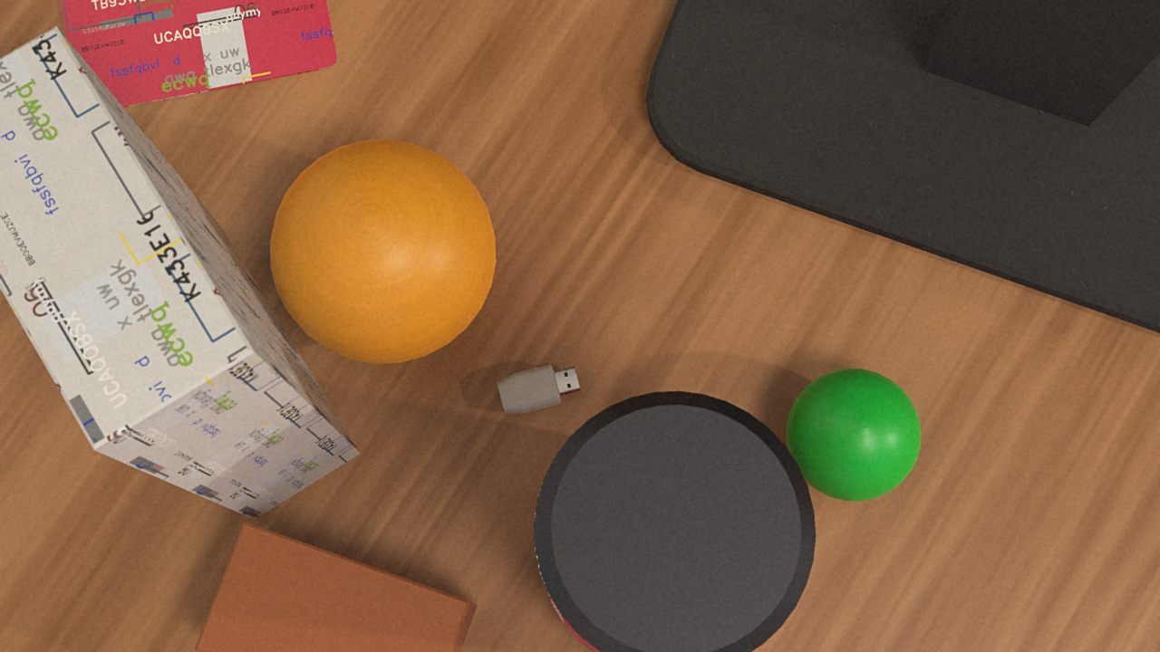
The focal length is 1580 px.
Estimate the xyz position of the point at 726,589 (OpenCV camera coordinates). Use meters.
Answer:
(0.034, 0.061, 0.363)

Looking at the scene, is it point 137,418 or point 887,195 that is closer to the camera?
point 137,418

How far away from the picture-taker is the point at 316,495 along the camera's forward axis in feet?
1.604

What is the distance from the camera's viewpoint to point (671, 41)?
510 mm

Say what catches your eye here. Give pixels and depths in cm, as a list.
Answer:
- box (146, 299): 33.0 cm

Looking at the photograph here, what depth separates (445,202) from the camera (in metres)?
0.447

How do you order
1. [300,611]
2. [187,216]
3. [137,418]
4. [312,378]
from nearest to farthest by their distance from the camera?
[137,418] → [187,216] → [300,611] → [312,378]

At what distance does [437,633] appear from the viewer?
0.446 m

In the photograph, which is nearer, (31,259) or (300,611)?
(31,259)

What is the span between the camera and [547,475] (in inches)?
14.63

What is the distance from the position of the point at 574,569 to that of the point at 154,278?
0.115 metres

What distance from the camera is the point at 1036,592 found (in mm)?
484

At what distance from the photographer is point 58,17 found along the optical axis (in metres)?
0.521

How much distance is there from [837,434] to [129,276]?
0.214 m

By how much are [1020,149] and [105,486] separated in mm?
306

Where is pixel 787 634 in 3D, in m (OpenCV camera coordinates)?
(0.063, 0.094, 0.481)

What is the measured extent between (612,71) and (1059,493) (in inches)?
7.71

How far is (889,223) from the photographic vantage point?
49.7cm
